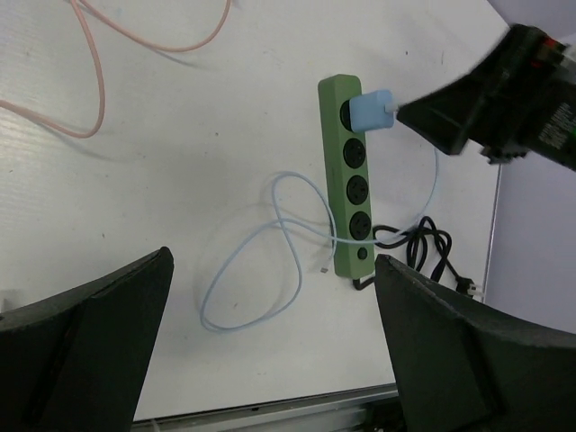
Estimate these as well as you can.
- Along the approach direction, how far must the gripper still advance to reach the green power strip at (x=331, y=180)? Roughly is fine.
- Roughly 23 centimeters.
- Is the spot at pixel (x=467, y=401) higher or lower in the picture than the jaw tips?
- Lower.
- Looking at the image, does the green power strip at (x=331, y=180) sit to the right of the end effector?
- Yes.
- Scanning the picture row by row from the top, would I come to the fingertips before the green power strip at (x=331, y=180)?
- No.
